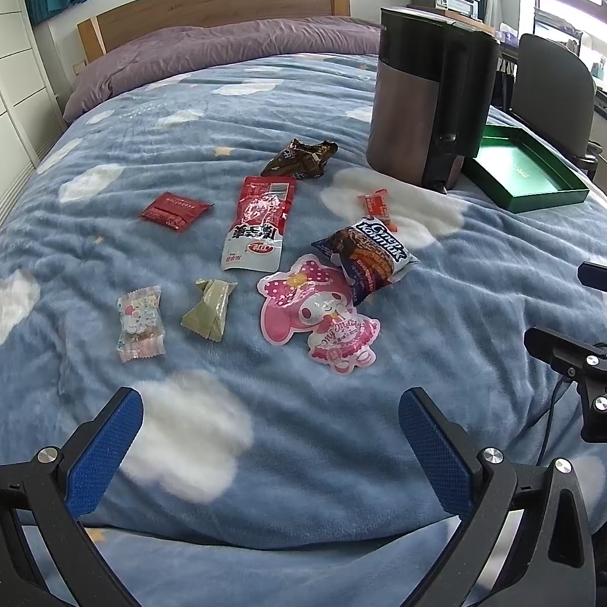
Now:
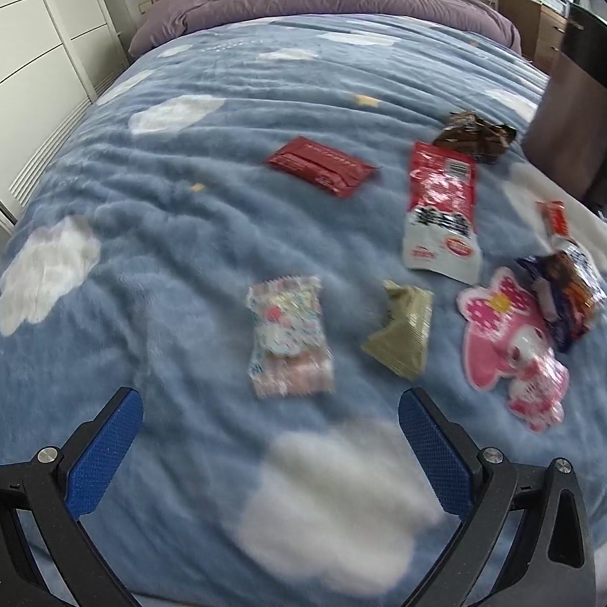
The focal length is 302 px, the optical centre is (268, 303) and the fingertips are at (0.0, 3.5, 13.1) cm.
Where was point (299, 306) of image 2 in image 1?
[144, 304]
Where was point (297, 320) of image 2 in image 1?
[142, 312]
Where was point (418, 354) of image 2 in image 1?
[216, 323]
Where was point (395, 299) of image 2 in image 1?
[203, 290]
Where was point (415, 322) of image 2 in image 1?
[208, 301]
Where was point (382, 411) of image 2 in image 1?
[199, 364]
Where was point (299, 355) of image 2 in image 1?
[144, 333]
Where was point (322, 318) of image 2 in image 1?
[159, 310]
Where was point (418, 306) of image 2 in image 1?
[213, 291]
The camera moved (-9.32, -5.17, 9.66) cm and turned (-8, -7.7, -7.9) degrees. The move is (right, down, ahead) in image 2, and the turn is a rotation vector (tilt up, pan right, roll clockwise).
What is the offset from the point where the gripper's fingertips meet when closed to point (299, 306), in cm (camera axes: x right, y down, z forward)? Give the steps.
In image 1: (144, 304)
Lens distortion: too large to triangulate
Estimated depth ≈ 17.8 cm
Right of the camera = (x - centre x) * depth / focal length = (299 - 268) * 17.8 / 302 = 1.8 cm
Down from the camera = (y - centre y) * depth / focal length = (306 - 303) * 17.8 / 302 = 0.2 cm
From the fingertips = (right, down, depth) - fingertips = (1.8, 0.2, 17.8) - (0.0, 3.5, 13.1) = (1.8, -3.3, 4.7) cm
Between the fingers? no
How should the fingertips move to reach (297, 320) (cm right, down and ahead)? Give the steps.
In image 1: (142, 312)
Lens distortion: too large to triangulate
Estimated depth ≈ 17.3 cm
Right of the camera = (x - centre x) * depth / focal length = (297 - 268) * 17.3 / 302 = 1.7 cm
Down from the camera = (y - centre y) * depth / focal length = (320 - 303) * 17.3 / 302 = 1.0 cm
From the fingertips = (right, down, depth) - fingertips = (1.7, 1.0, 17.3) - (0.0, 3.5, 13.1) = (1.7, -2.5, 4.2) cm
Between the fingers? no
